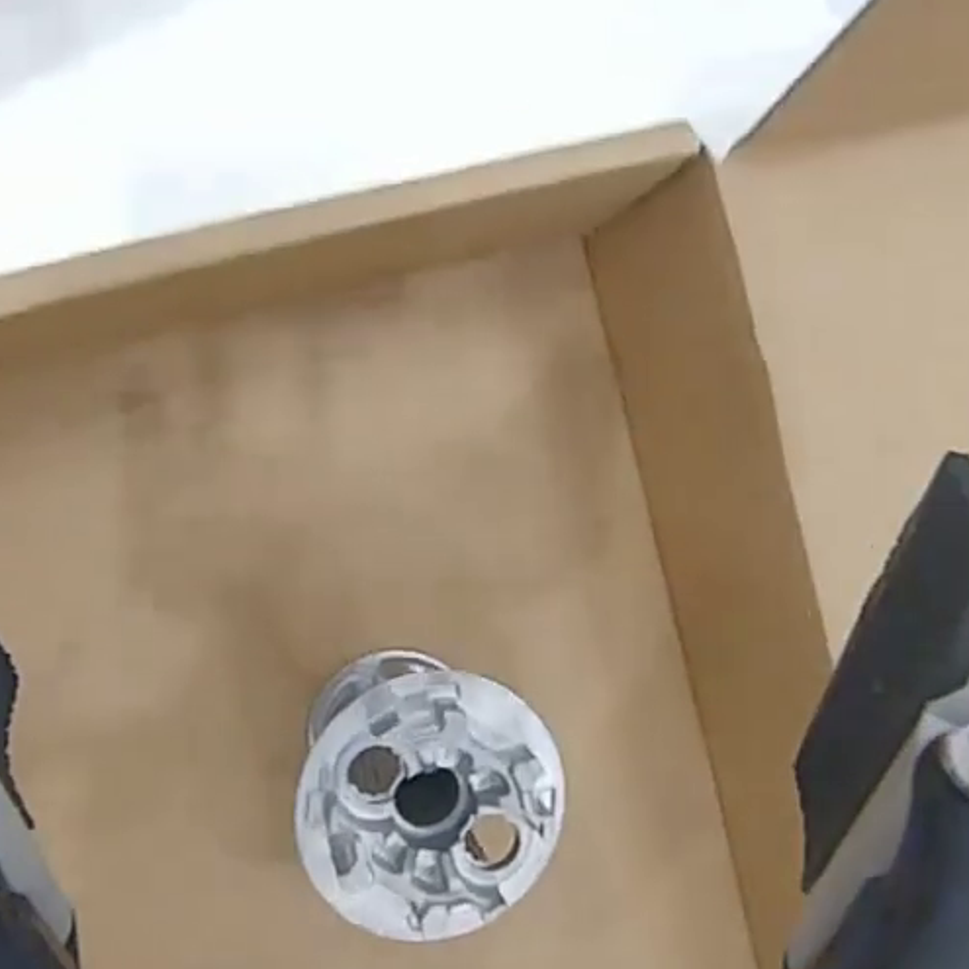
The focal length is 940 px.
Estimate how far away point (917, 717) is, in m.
0.082
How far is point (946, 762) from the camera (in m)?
0.076
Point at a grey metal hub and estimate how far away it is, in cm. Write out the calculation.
Position in the image: (431, 791)
Endpoints: (409, 938), (451, 667)
Size in pixels = sqrt((451 - 409)^2 + (938 - 667)^2) = 274 px
Real size: about 5.6 cm
Distance = focal length * real size / size in pixels = 940 * 5.6 / 274 = 19.2 cm
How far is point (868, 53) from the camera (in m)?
0.169
